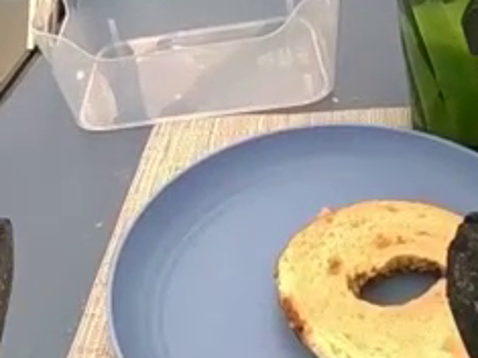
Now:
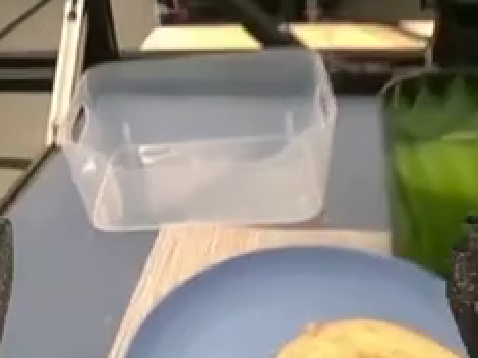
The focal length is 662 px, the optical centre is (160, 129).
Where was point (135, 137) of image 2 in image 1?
[122, 31]
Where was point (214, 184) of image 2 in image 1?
[210, 69]
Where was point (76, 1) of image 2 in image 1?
out of view
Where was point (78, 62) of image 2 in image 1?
out of view
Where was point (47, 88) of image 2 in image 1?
out of view
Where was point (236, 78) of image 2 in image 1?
out of view
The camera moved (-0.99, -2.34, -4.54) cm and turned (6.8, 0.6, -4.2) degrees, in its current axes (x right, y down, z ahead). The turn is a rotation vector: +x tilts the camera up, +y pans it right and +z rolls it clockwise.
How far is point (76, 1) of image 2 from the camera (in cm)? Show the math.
Same point in image 1: out of view, so can't triangulate
Depth by eye ≈ 62.1 cm
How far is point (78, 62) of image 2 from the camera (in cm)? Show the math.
Same point in image 1: out of view, so can't triangulate
Depth by eye ≈ 60.3 cm
